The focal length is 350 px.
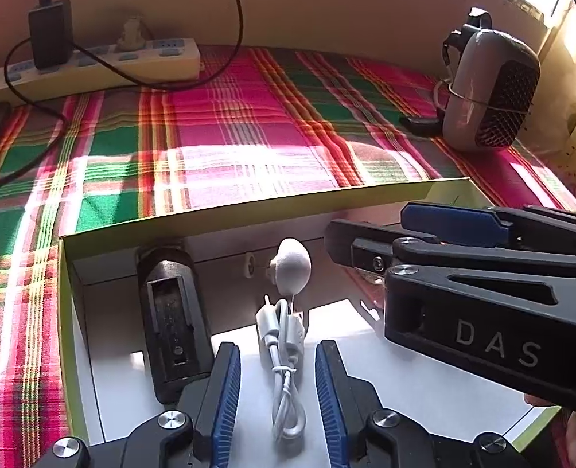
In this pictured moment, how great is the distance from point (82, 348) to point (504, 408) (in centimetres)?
20.5

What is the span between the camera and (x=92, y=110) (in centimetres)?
26.1

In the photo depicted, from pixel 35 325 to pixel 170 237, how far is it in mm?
80

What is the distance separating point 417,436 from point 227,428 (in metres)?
0.049

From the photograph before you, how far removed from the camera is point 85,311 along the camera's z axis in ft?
0.457

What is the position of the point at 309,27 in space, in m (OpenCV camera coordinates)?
(0.032, -0.291, 0.436)

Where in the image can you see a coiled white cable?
(285, 365)

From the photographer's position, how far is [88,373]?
0.117m

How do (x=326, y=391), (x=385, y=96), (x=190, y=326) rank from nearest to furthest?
1. (x=326, y=391)
2. (x=190, y=326)
3. (x=385, y=96)

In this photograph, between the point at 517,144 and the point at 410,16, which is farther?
the point at 410,16

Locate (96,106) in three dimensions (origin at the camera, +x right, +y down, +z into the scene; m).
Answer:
(-0.168, -0.117, 0.267)

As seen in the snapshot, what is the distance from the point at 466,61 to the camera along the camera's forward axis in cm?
27.1

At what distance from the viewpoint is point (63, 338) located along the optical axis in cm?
10.0

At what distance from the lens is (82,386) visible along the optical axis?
0.105m

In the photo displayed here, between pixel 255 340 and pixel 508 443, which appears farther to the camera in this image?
pixel 255 340

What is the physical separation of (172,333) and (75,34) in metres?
0.419

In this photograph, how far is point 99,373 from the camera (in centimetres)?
12.3

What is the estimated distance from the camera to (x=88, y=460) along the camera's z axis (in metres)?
0.060
